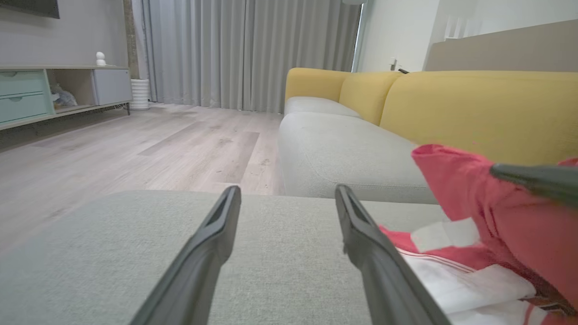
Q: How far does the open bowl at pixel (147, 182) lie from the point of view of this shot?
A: no open bowl in view
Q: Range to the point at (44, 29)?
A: around 1.82 m
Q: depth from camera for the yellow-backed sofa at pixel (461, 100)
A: around 0.91 m
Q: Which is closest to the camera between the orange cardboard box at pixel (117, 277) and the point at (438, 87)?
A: not found
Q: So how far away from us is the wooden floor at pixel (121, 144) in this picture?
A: around 1.67 m
